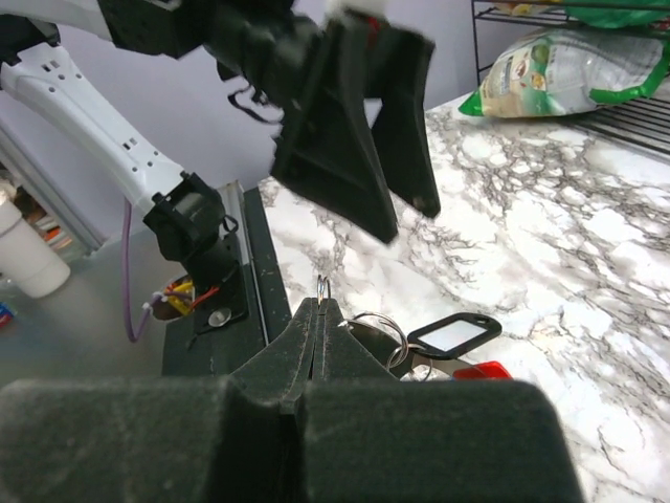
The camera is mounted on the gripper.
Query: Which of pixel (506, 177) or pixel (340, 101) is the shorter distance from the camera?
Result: pixel (340, 101)
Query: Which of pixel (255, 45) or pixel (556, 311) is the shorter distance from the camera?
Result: pixel (255, 45)
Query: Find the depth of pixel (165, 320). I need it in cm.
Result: 54.8
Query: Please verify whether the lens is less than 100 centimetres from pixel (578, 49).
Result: yep
